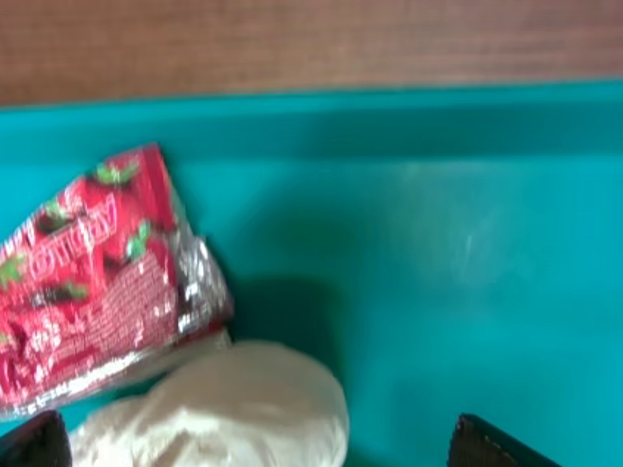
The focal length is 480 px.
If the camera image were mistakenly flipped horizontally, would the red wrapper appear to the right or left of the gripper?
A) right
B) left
A
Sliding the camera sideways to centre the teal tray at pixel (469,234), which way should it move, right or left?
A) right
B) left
A
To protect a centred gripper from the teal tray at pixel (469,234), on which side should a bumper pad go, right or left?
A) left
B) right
B
